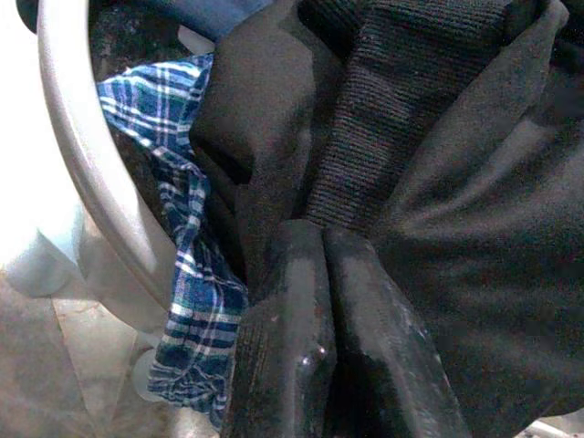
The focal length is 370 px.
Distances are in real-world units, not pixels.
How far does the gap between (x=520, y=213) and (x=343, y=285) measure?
67 mm

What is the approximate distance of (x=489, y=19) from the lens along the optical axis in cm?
10.8

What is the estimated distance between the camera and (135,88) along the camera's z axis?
0.14m

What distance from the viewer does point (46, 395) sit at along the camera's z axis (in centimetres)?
54.8

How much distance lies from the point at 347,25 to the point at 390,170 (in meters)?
0.06

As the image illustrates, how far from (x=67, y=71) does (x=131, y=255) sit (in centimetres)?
5.6

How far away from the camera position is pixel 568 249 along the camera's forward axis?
10.6 centimetres

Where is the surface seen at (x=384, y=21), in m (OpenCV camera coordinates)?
(0.028, -0.061, 0.114)

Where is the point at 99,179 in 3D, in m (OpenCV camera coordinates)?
(-0.055, -0.011, 0.104)

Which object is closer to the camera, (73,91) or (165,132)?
(73,91)

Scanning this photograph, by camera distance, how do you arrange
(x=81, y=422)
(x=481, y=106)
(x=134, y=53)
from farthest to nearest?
(x=81, y=422)
(x=134, y=53)
(x=481, y=106)

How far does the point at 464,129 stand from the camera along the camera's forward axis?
102 mm

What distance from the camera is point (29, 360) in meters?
0.55

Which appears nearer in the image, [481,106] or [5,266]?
[481,106]

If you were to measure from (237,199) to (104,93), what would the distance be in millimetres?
66

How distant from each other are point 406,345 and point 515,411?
0.265 feet

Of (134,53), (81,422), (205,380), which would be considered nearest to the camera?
(205,380)

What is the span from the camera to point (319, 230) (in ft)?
0.27

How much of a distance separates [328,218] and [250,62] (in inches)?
2.74

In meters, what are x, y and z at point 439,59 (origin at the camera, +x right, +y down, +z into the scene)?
(0.044, -0.047, 0.111)

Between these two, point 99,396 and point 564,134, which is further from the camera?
point 99,396

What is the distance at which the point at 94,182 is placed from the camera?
0.341ft

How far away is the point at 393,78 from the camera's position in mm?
113
